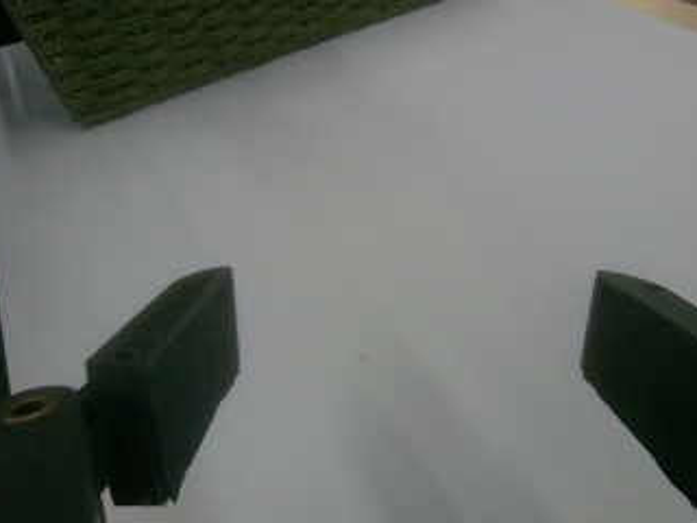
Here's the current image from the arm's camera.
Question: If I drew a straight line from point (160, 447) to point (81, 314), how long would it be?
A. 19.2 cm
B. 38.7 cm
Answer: A. 19.2 cm

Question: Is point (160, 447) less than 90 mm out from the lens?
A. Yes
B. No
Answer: A. Yes

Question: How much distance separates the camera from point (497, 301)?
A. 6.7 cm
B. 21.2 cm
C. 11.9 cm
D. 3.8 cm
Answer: B. 21.2 cm

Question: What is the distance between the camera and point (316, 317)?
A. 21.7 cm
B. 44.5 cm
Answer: A. 21.7 cm

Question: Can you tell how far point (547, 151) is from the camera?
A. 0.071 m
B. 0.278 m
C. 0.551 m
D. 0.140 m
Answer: B. 0.278 m

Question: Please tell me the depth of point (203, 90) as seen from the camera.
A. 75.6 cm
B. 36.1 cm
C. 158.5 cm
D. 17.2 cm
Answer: B. 36.1 cm

